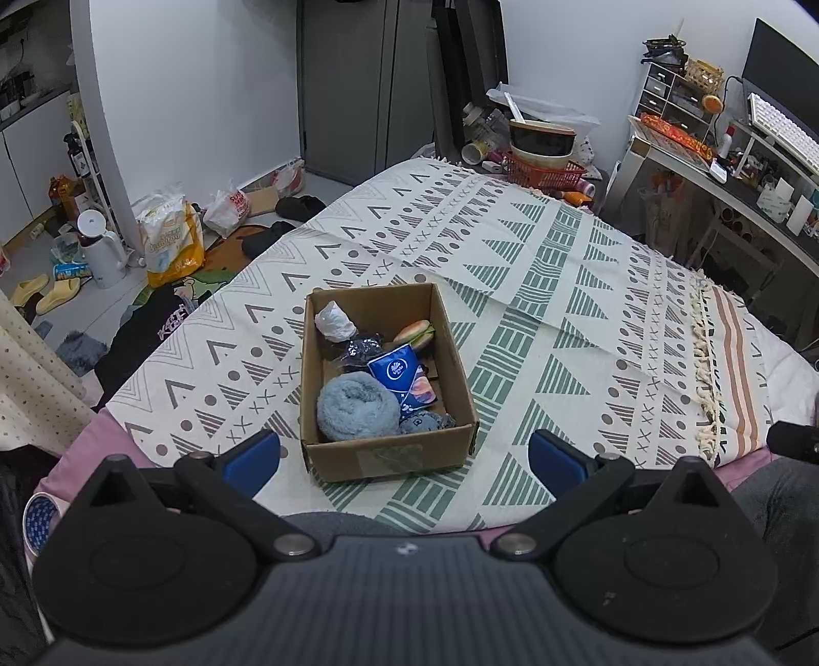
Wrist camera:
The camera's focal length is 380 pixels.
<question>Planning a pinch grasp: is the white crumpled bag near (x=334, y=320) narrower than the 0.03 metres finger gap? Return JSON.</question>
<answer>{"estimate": false}</answer>
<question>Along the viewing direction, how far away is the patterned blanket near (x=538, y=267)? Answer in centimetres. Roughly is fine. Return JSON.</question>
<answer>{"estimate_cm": 62}</answer>
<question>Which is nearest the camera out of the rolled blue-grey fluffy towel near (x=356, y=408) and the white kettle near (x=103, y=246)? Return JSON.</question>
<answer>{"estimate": "rolled blue-grey fluffy towel"}</answer>
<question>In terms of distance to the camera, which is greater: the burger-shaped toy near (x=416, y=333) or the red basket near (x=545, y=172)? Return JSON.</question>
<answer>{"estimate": "red basket"}</answer>
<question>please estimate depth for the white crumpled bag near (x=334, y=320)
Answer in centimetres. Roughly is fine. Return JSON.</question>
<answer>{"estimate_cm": 42}</answer>
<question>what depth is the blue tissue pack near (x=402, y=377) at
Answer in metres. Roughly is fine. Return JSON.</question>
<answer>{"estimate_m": 0.41}</answer>
